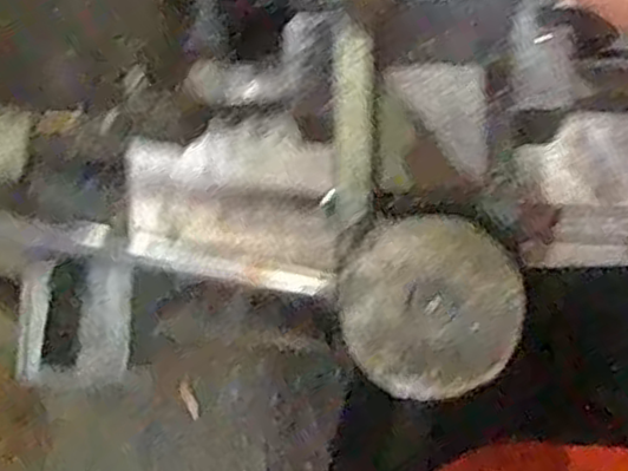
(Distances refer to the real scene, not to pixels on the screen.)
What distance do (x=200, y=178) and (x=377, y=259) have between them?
22.5 centimetres

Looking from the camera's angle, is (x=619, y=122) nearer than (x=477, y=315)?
No

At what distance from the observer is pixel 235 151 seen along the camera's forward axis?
0.646m

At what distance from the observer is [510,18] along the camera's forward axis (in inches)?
20.61

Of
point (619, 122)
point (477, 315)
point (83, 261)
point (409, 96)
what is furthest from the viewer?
point (83, 261)

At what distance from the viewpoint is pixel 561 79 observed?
53.8 cm

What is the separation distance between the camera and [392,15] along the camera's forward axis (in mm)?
508

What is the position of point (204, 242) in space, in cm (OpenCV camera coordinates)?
(-8.5, 0.6, 67.4)

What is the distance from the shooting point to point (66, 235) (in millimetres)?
708

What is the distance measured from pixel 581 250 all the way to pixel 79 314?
0.410 meters

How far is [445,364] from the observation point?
17.87 inches

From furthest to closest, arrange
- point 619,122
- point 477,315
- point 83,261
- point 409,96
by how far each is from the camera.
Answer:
point 83,261, point 619,122, point 409,96, point 477,315

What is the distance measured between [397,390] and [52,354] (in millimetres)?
350

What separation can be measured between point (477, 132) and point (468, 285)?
0.327 ft

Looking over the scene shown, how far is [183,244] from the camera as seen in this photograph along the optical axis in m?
0.674

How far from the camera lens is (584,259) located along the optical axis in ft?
2.125

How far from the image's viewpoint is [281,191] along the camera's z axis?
65.6cm

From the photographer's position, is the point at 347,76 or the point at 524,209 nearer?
the point at 347,76

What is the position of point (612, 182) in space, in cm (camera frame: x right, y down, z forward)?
(23.0, -4.1, 63.2)

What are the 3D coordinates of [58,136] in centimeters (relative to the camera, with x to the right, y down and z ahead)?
(-20.2, -7.9, 69.0)

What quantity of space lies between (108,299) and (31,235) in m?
0.081

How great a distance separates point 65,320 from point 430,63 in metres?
0.376

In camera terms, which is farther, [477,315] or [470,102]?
[470,102]
